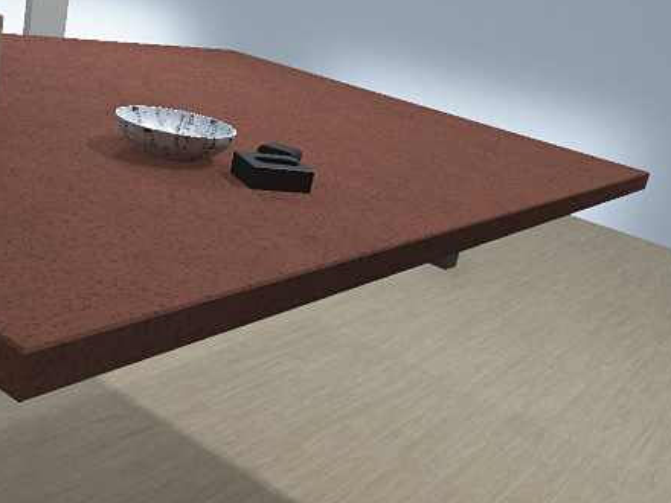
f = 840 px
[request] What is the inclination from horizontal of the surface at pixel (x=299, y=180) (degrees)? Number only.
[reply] 90
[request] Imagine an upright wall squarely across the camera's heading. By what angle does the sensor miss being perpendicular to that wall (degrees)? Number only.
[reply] 72
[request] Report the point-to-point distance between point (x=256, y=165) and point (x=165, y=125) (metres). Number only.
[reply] 0.154
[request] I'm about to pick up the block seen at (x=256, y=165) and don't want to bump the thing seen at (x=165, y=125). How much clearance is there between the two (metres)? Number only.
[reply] 0.009
